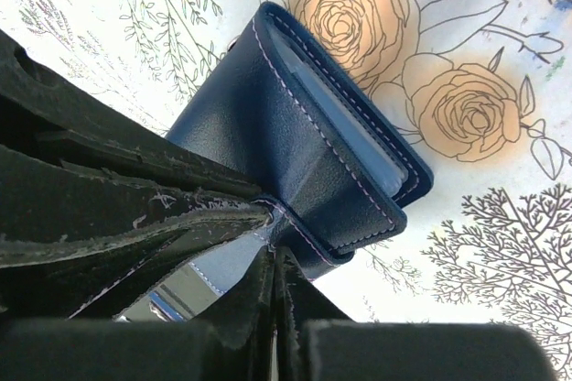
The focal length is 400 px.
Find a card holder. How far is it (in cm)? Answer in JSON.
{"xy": [279, 117], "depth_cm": 11.9}
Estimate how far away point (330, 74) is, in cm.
11.7
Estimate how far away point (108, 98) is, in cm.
18.4
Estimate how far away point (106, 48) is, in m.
0.167
